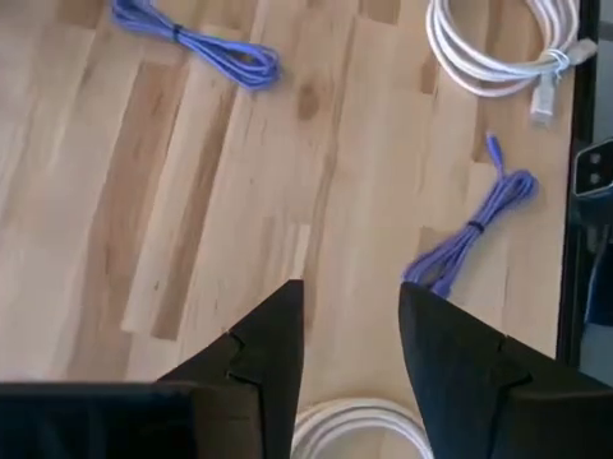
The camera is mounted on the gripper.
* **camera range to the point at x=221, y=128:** 362 mm
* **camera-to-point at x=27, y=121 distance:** 348 mm
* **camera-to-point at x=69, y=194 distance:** 340 mm
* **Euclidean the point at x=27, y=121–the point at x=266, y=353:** 378 mm
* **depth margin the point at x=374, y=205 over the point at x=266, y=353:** 294 mm
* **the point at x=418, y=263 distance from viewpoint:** 350 mm
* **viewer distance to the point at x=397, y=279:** 350 mm
